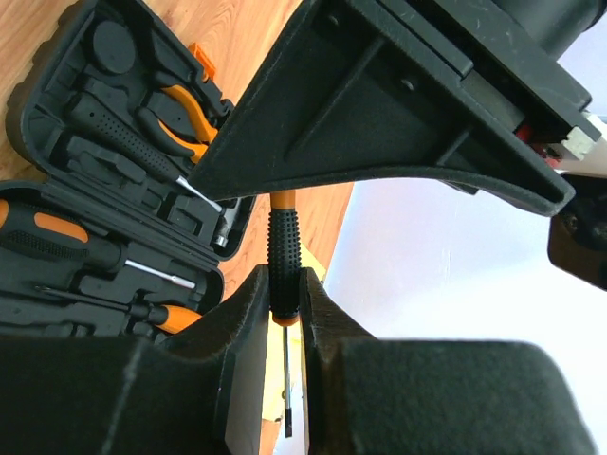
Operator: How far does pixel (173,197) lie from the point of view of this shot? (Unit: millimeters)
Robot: 344 mm from the camera.
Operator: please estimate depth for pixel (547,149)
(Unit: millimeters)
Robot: The camera is 118 mm from pixel (547,149).
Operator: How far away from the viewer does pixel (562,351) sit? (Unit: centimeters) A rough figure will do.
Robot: It's 63 cm away.
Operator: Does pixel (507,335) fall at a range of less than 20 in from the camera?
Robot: No
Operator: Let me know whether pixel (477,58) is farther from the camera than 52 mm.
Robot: Yes
